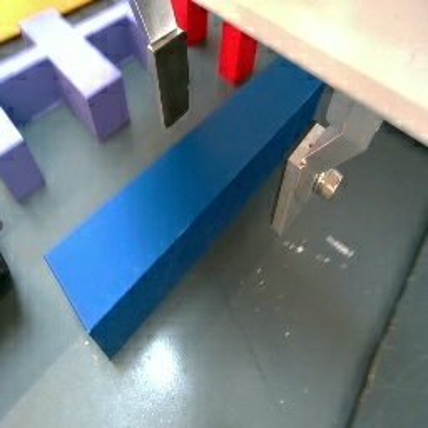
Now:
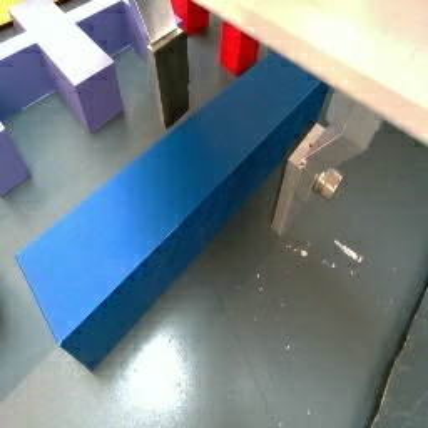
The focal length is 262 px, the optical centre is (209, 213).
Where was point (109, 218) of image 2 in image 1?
[126, 220]
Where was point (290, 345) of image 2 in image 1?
[288, 332]
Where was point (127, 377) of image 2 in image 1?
[143, 363]
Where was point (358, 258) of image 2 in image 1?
[350, 252]
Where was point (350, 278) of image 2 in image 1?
[342, 271]
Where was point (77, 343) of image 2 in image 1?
[104, 330]
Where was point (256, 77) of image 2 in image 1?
[254, 89]
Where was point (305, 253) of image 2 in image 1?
[300, 249]
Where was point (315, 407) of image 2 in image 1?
[311, 385]
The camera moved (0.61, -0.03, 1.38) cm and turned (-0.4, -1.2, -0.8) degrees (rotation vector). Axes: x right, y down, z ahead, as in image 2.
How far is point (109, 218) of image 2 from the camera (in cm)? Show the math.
Same point in image 1: (126, 220)
Lens distortion: small
Corrected for the turn = (126, 220) rotated by (0.4, 1.2, 0.8) degrees = (132, 217)
Parallax in x = 132 - 109 = 23 px
Pixels from centre = 132 - 209 = -77 px
Depth = (focal length · move right - pixels from centre · move ahead) / parallax = (262 · 0.61 - (-77) · 1.38) / 23 = (159.82 - (-106.26)) / 23 = 266.08 / 23 = 11.6 cm
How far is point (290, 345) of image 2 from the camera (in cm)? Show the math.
Same point in image 1: (288, 332)
Lens distortion: small, but non-square pixels can throw off triangulation
Depth by eye ≈ 13.2 cm
